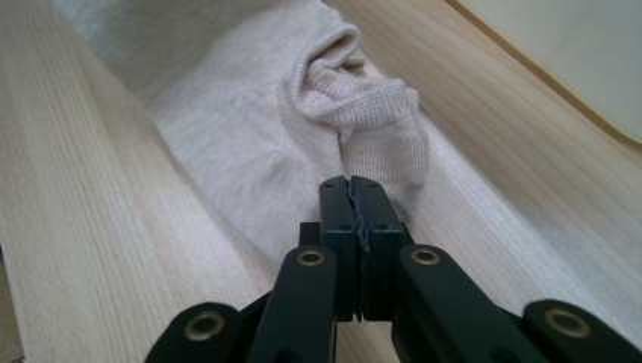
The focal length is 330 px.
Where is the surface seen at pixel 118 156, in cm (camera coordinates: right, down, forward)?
(-8.7, -1.1, 14.0)

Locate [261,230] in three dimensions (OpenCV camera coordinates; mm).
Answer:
(-19, 16, 103)

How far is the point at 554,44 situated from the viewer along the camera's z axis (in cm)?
10.9

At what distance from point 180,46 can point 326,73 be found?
0.079 meters

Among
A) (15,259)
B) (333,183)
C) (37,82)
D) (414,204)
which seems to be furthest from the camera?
(37,82)

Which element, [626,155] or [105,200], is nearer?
[626,155]

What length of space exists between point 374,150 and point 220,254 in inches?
2.61

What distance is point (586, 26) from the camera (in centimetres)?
9.7

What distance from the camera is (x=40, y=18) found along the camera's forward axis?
0.589ft

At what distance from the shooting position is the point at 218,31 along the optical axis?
0.147 m

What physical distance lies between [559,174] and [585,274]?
33 millimetres

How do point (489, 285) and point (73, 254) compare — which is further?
point (73, 254)

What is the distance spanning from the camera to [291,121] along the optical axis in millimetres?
111

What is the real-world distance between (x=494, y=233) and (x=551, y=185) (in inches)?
1.05

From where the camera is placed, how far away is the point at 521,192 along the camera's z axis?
0.112 meters

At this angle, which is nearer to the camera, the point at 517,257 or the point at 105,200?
the point at 517,257

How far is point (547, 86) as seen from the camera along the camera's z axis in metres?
0.124

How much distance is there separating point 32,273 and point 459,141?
0.560ft

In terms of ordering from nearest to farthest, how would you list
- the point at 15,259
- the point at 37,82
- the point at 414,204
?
the point at 414,204
the point at 15,259
the point at 37,82

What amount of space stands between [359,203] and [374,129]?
31mm

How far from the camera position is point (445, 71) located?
133mm

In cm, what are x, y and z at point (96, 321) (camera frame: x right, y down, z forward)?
(-8.0, 5.0, 11.7)

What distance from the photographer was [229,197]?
10.9 cm
